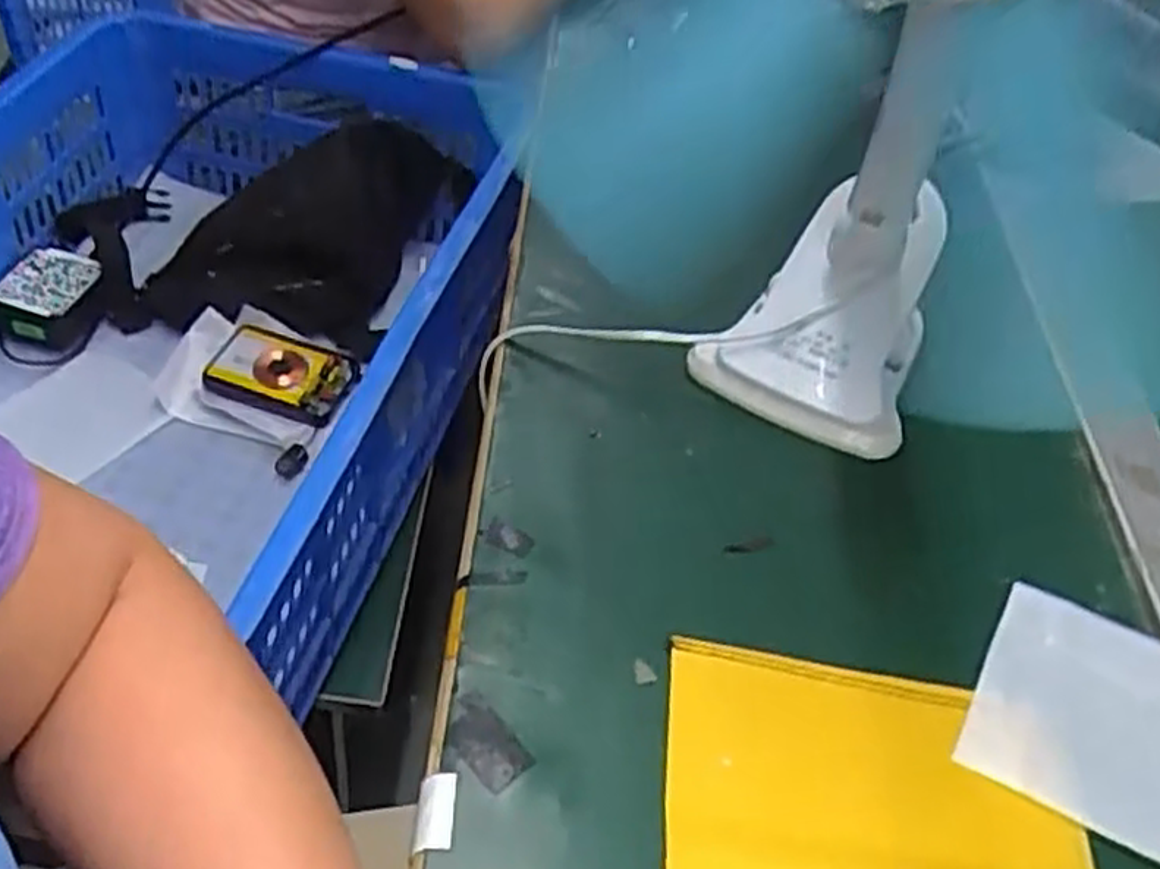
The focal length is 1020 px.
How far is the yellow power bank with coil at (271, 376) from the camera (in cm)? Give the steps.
Edges: (216, 353), (346, 396)
Physical span ≈ 10.5 cm
Span in pixels = √((346 − 216)² + (396 − 353)²) = 137 px
Depth = focal length × physical span / span in pixels = 1020 × 10.5 / 137 = 78.2 cm
